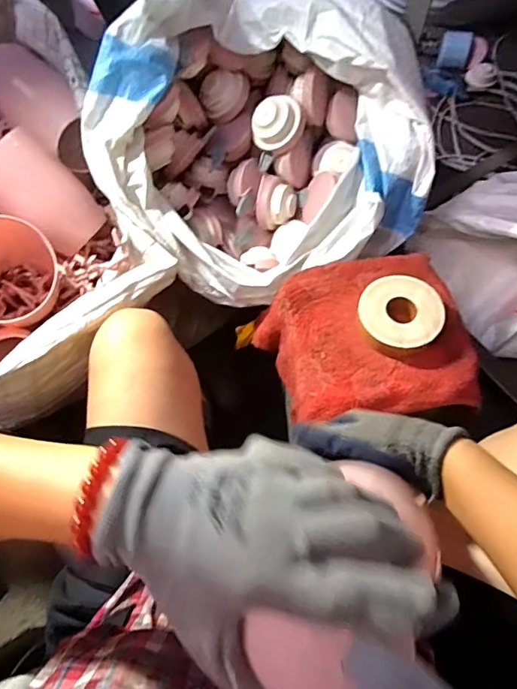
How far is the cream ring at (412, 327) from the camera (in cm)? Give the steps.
Edges: (357, 312), (446, 312)
True span ≈ 11.1 cm
Apparent span = 446 - 357 = 89 px
Focal length ≈ 470 px
Distance from the camera = focal length · true span / apparent span = 470 · 11.1 / 89 = 58.6 cm
